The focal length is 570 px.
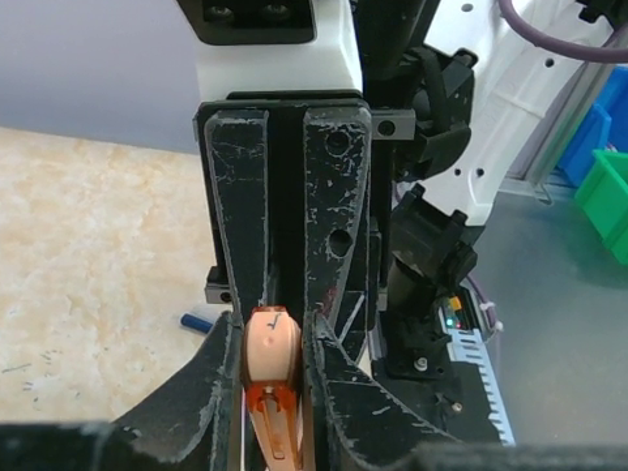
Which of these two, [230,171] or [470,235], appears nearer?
[230,171]

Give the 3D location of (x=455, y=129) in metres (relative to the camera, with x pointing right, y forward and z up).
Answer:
(0.079, 0.326, 0.059)

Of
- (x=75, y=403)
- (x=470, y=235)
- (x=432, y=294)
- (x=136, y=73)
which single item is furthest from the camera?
(x=136, y=73)

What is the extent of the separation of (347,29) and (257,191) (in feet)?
0.214

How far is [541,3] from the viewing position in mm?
370

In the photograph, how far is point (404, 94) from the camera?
299 millimetres

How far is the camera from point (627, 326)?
69.4 centimetres

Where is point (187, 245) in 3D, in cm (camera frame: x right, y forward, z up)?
(-14.7, 64.2, -1.2)

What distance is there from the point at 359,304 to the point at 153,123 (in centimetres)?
67.4

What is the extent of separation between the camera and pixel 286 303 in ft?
0.635

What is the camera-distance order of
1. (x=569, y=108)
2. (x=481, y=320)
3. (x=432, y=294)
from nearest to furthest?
(x=432, y=294)
(x=481, y=320)
(x=569, y=108)

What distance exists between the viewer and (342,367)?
0.103m

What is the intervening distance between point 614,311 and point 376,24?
1.968ft

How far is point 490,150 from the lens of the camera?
498mm

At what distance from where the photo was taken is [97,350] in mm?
511

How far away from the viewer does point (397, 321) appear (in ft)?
1.979

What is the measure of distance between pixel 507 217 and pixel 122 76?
0.572 m

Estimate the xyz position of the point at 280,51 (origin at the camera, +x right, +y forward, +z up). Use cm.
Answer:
(-1.2, 19.5, 6.3)

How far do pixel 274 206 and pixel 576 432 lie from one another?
1.622 feet

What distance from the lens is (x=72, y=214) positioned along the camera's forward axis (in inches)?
25.10

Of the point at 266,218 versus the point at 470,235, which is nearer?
the point at 266,218

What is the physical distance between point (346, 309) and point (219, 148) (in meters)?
0.076

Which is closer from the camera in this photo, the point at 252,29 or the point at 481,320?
the point at 252,29
